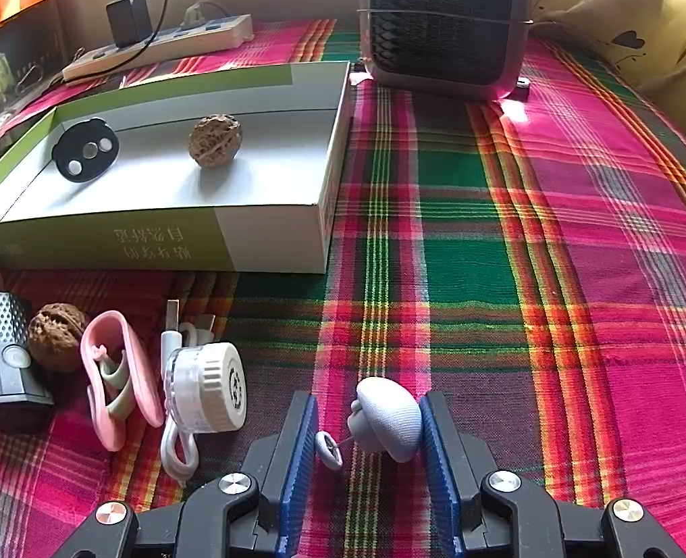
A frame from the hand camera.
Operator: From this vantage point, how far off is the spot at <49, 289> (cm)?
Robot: It's 17.2 centimetres away.
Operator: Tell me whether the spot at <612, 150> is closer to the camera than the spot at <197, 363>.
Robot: no
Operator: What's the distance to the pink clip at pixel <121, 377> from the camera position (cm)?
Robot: Roughly 12.6 centimetres from the viewpoint.
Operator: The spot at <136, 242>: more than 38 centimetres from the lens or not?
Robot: no
